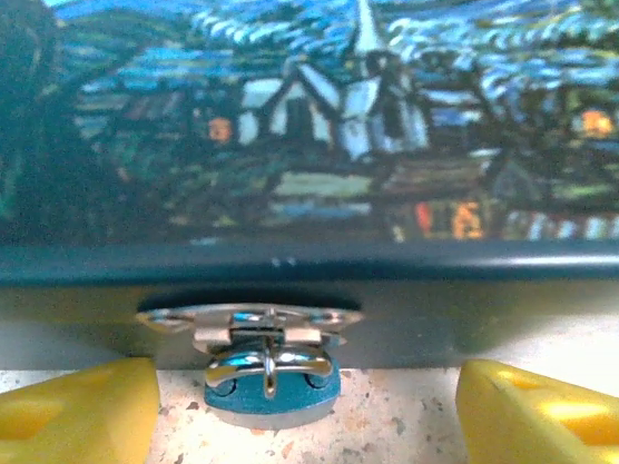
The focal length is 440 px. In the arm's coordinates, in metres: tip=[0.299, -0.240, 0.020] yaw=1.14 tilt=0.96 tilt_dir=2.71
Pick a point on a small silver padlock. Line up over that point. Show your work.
Small silver padlock: at (271, 377)
Where the gripper would land: (306, 382)
Error right in the picture ≈ -0.005 m
Error up in the picture ≈ -0.003 m
Picture right, in the arm's axes = (cos(yaw), sin(yaw)) = (cos(1.14), sin(1.14)) = (0.418, 0.909)
Picture up, in the arm's axes = (-sin(yaw), cos(yaw)) = (-0.909, 0.418)
Move = error right × picture right + error up × picture up = -0.005 × (0.418, 0.909) + (-0.003) × (-0.909, 0.418) = (0.001, -0.006) m
Goal = tip + move = (0.299, -0.240) + (0.001, -0.006) = (0.300, -0.246) m
Length of the move = √(0.001² + (-0.006)²) = 0.006 m
Lined up to begin with (within 0.02 m)? 0.006 < 0.02, so yes
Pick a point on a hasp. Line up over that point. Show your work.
Hasp: at (247, 321)
Where the gripper would land: (306, 382)
Error right in the picture ≈ -0.008 m
Error up in the picture ≈ 0.004 m
Picture right, in the arm's axes = (cos(yaw), sin(yaw)) = (cos(1.14), sin(1.14)) = (0.418, 0.909)
Picture up, in the arm's axes = (-sin(yaw), cos(yaw)) = (-0.909, 0.418)
Move = error right × picture right + error up × picture up = -0.008 × (0.418, 0.909) + 0.004 × (-0.909, 0.418) = (-0.007, -0.006) m
Goal = tip + move = (0.299, -0.240) + (-0.007, -0.006) = (0.292, -0.246) m
Length of the move = √((-0.007)² + (-0.006)²) = 0.009 m
Lined up to begin with (within 0.02 m)? 0.009 < 0.02, so yes
